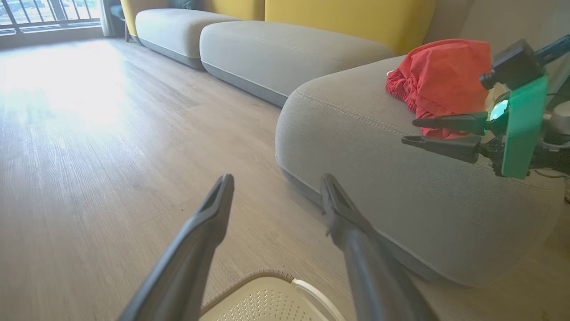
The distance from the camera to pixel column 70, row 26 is two thousand three hundred forty-one millimetres.
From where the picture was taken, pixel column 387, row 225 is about four hundred fifty-one millimetres away.
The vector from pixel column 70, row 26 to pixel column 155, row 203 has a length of three thousand one hundred three millimetres.
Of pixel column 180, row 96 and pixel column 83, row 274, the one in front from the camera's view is pixel column 83, row 274.
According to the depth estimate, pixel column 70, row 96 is one thousand one hundred ninety-two millimetres from the camera.
